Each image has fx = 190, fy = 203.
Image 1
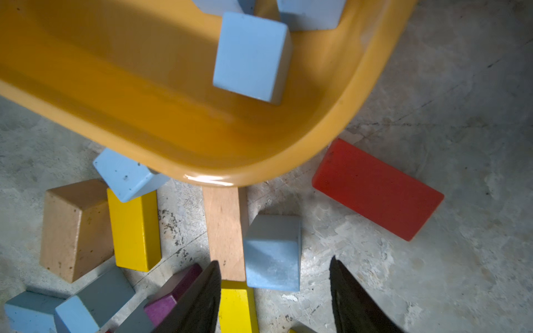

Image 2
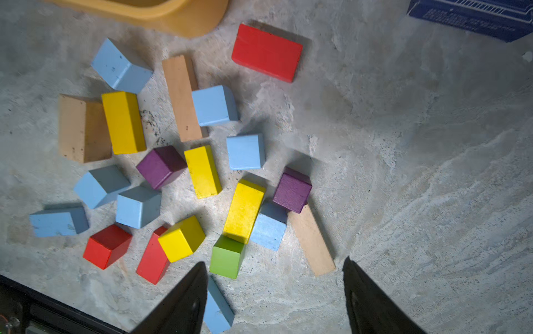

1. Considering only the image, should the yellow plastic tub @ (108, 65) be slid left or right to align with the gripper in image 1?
right
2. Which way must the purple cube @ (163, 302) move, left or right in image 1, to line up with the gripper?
right
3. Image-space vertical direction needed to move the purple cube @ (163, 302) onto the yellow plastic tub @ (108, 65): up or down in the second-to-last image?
up
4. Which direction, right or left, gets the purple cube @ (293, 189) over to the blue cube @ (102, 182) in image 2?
left
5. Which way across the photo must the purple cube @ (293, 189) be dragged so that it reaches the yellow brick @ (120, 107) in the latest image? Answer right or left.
left
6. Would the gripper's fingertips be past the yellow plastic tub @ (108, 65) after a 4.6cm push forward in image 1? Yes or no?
no
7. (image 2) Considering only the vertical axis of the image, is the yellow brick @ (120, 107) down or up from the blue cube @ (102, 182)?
up
